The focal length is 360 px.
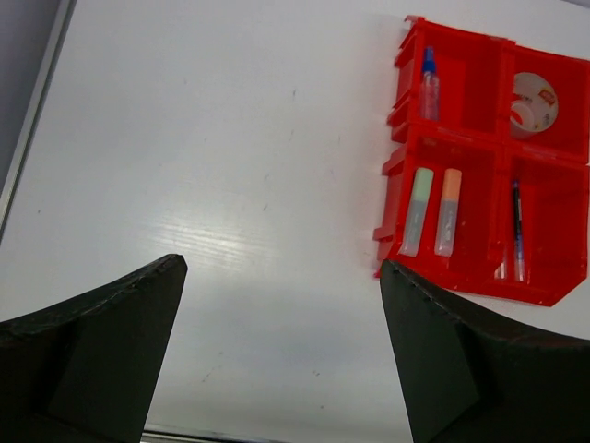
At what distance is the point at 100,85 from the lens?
1.484 ft

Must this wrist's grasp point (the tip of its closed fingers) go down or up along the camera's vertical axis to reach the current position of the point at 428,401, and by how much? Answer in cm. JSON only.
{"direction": "down", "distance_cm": 3.1}

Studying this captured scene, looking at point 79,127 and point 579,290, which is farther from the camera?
point 579,290

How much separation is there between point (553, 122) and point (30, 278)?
690 mm

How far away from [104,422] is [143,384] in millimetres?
22

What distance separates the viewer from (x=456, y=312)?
0.088 metres

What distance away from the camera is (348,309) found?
456mm

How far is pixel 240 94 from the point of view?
0.475m

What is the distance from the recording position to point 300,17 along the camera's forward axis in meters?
0.503

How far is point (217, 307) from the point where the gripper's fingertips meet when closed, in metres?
0.310

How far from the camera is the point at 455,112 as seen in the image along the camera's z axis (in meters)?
0.513

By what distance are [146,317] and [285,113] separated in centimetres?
40.7

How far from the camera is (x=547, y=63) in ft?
1.641

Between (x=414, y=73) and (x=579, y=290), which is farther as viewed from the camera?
(x=579, y=290)

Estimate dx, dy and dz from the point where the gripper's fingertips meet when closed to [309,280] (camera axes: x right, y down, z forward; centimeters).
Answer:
(2.4, 5.2, 30.5)

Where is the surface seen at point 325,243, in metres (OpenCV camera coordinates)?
(0.039, 0.023, 0.464)

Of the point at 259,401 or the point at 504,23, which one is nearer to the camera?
the point at 259,401

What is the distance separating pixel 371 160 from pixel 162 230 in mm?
285

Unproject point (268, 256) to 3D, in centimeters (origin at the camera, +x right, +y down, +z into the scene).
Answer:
(-3.3, 3.9, 45.2)

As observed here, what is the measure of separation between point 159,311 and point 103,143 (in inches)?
15.44

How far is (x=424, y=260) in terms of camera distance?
473 mm

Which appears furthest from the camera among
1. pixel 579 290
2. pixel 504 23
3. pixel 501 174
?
pixel 504 23

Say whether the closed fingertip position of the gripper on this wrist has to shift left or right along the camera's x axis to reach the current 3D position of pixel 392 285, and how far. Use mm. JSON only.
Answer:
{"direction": "right", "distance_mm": 41}

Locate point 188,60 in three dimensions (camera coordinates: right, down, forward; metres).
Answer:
(-0.140, -0.216, 0.472)

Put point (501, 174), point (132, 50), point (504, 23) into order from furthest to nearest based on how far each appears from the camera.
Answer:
point (504, 23)
point (132, 50)
point (501, 174)

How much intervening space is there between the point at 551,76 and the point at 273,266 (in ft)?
1.540

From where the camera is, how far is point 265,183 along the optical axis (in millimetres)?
464
